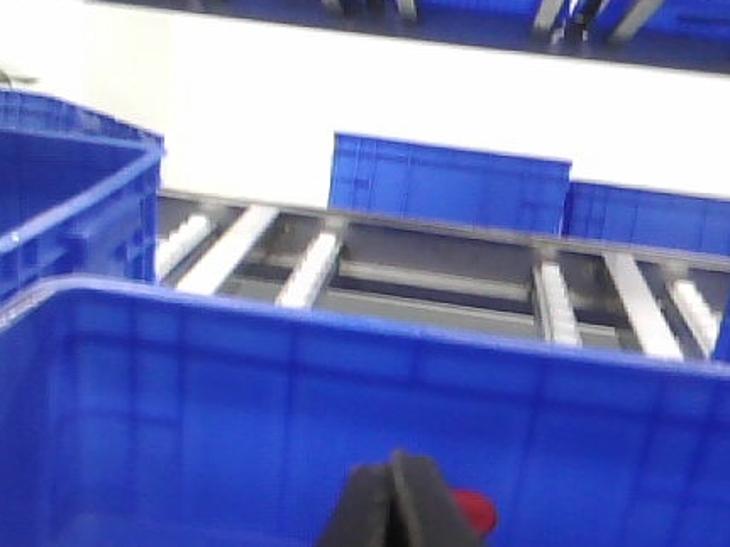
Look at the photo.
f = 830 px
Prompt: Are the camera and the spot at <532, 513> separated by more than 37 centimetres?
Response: yes

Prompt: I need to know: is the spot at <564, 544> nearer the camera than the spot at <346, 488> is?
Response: no

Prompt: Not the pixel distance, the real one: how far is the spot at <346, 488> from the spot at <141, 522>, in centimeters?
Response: ~46.3 centimetres

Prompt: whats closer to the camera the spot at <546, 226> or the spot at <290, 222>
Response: the spot at <290, 222>

